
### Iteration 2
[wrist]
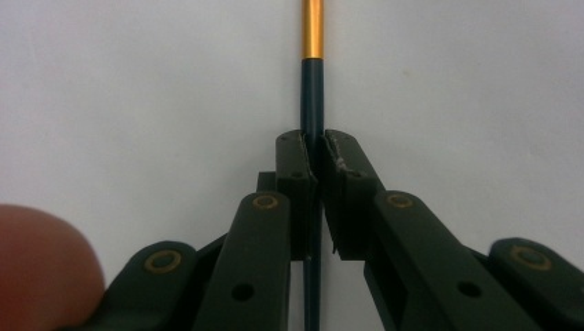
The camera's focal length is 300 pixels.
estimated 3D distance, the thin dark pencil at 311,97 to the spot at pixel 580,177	100 mm
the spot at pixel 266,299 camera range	46 mm

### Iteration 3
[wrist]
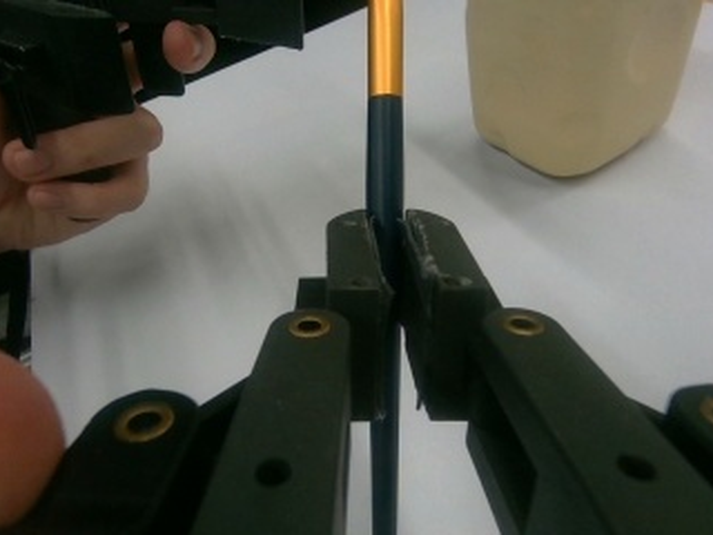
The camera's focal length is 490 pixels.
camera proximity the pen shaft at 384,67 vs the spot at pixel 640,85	the pen shaft at 384,67

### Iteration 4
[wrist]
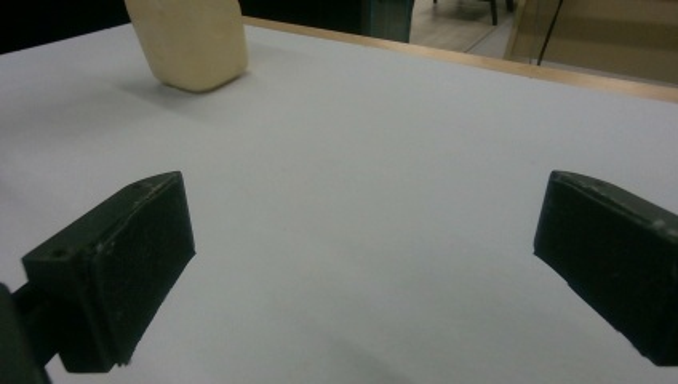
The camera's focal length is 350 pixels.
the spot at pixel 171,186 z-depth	82 mm

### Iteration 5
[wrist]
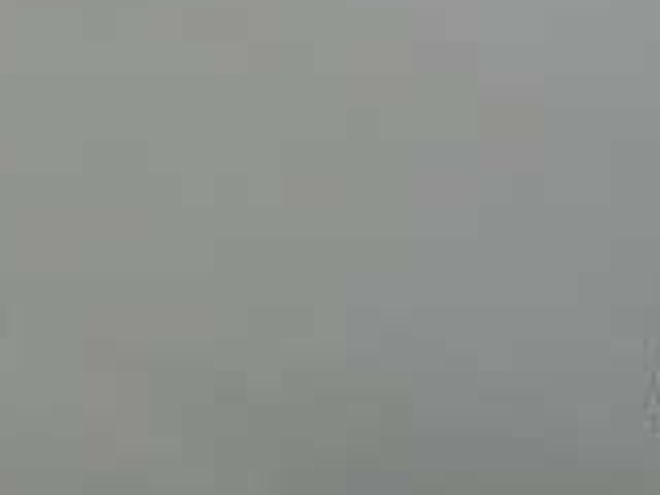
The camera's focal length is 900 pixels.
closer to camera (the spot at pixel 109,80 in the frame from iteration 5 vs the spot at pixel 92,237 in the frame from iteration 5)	the spot at pixel 92,237 in the frame from iteration 5
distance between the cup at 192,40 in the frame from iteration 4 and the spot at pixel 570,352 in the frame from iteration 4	352 mm
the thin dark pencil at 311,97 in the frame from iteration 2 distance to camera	98 mm
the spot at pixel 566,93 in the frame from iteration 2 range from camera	104 mm
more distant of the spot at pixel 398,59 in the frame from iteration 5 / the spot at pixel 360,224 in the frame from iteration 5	the spot at pixel 398,59 in the frame from iteration 5
